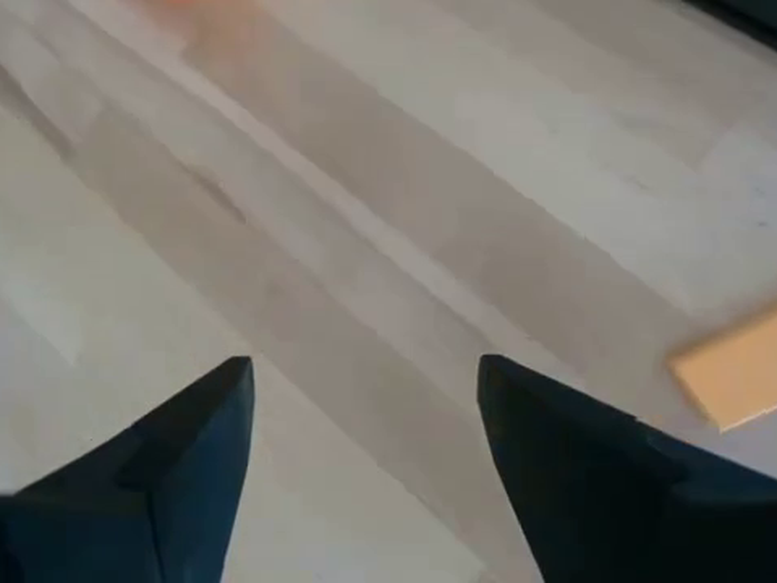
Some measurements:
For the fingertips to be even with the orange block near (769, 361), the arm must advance 8.6cm.
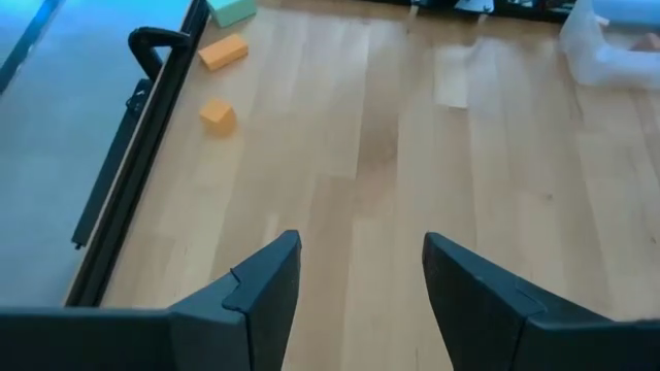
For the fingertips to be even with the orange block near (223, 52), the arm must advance 40.4cm.
